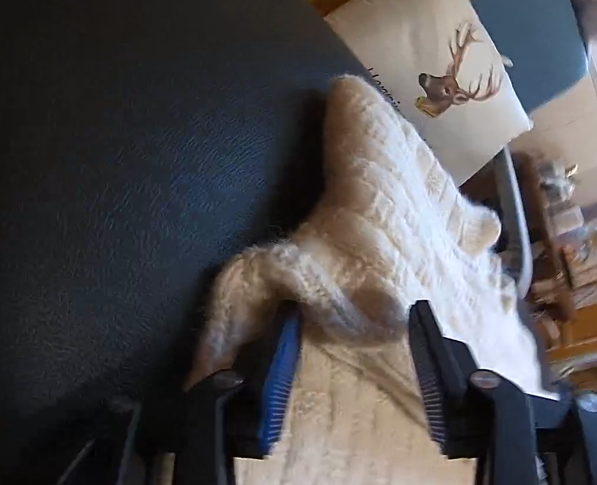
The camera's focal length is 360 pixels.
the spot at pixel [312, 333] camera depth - 12.6 centimetres
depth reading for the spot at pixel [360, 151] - 15.8 centimetres
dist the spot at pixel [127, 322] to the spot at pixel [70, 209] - 3.5 centimetres
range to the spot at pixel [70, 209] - 8.7 centimetres
